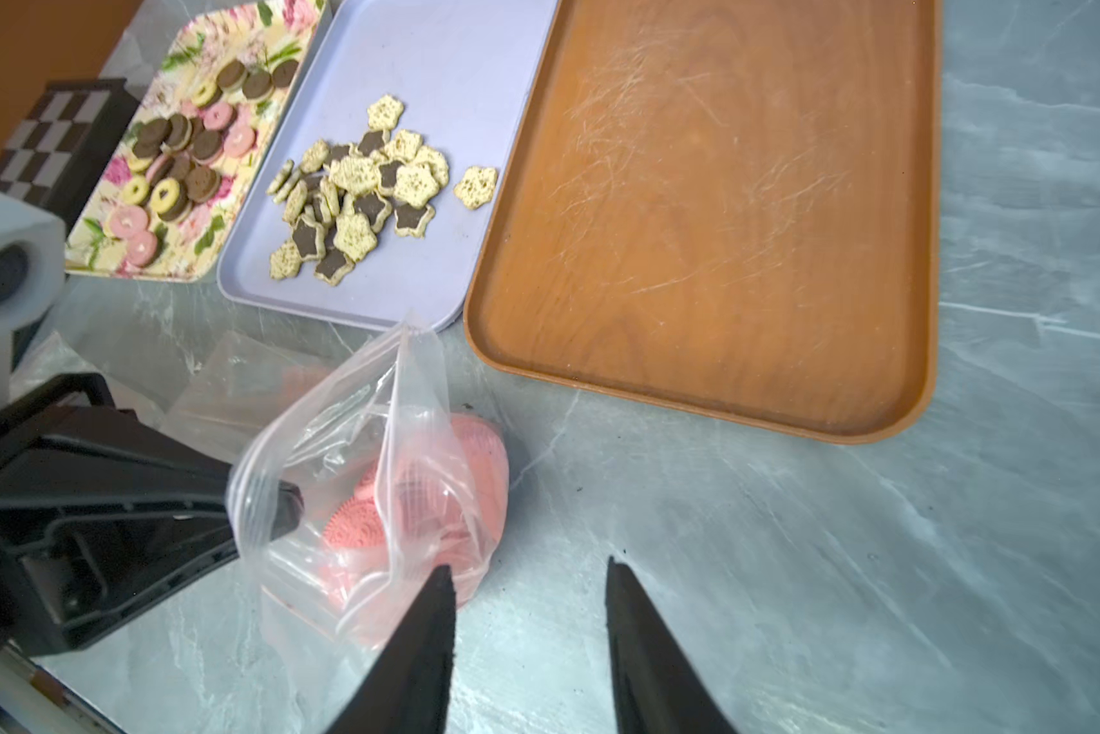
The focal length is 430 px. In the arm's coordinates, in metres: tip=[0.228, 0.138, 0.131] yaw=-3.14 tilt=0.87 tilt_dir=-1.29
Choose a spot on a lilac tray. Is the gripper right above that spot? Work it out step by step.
Lilac tray: at (435, 37)
Spot straight below the gripper: (612, 552)
Gap right in the picture ≈ -0.126 m
Gap up in the picture ≈ 0.363 m
Picture right, in the arm's axes = (cos(yaw), sin(yaw)) = (cos(-3.14), sin(-3.14)) = (-1.000, -0.002)
Picture up, in the arm's axes = (-sin(yaw), cos(yaw)) = (0.002, -1.000)
Move = gap right × picture right + gap up × picture up = -0.126 × (-1.000, -0.002) + 0.363 × (0.002, -1.000) = (0.127, -0.363) m
New position = tip + move = (0.228, 0.138) + (0.127, -0.363) = (0.355, -0.225) m
Length of the move = √(0.127² + (-0.363)²) = 0.385 m
Lined up (within 0.02 m)? 0.385 ≥ 0.02, so no
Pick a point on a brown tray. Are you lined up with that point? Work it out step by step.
Brown tray: at (706, 271)
Spot straight below the gripper: (612, 552)
Gap right in the picture ≈ 0.056 m
Gap up in the picture ≈ 0.129 m
Picture right, in the arm's axes = (cos(yaw), sin(yaw)) = (cos(-3.14), sin(-3.14)) = (-1.000, -0.002)
Picture up, in the arm's axes = (-sin(yaw), cos(yaw)) = (0.002, -1.000)
Move = gap right × picture right + gap up × picture up = 0.056 × (-1.000, -0.002) + 0.129 × (0.002, -1.000) = (-0.056, -0.129) m
New position = tip + move = (0.228, 0.138) + (-0.056, -0.129) = (0.172, 0.009) m
Length of the move = √((-0.056)² + (-0.129)²) = 0.141 m
Lined up (within 0.02 m)? 0.141 ≥ 0.02, so no
